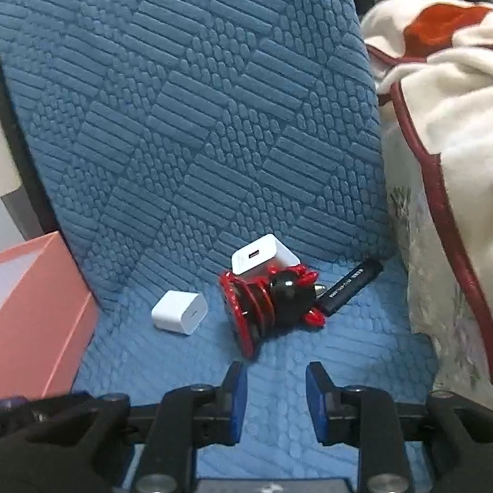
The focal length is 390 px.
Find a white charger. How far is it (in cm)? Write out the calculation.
Position in the image: (180, 311)
Edge pixels: (155, 305), (204, 316)
Size in the image = sqrt((204 - 155)^2 + (316 - 305)^2) = 50 px
True size ≈ 5.4 cm
Depth = focal length * true size / size in the image = 390 * 5.4 / 50 = 42.1 cm
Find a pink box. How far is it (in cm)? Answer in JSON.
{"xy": [8, 323], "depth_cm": 29.5}
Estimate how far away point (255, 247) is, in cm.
39.0
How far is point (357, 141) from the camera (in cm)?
34.7
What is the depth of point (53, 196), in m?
0.38
